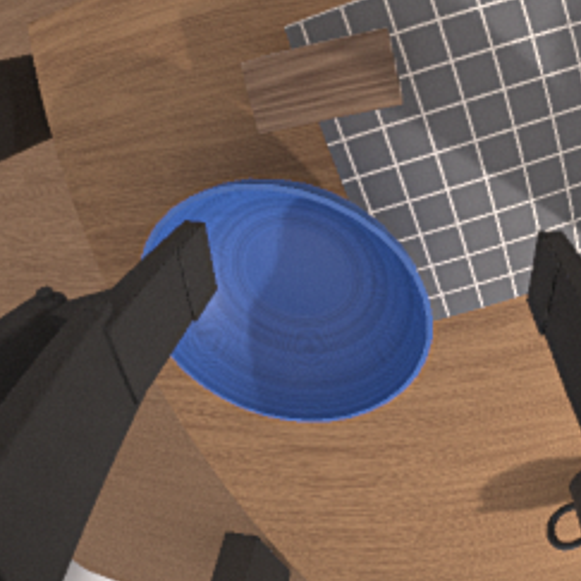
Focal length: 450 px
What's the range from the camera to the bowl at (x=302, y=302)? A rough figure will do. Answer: 30 cm
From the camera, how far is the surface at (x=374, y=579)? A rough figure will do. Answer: 61 cm
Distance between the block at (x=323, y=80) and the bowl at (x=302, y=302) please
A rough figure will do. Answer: 15 cm
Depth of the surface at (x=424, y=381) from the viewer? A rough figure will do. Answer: 33 cm
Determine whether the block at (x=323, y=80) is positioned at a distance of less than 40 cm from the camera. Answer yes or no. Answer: yes
